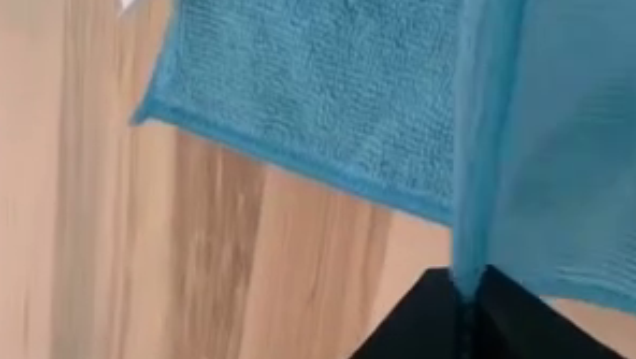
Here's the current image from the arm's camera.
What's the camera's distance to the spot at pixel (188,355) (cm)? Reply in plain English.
Around 25.3 cm.
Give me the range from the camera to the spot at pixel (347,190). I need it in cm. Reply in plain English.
The camera is 20.2 cm from the spot at pixel (347,190).
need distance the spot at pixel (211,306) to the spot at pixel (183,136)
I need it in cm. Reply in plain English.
Approximately 5.8 cm.
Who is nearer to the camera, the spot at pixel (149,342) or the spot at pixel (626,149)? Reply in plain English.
That would be the spot at pixel (626,149).
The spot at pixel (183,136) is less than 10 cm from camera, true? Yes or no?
no
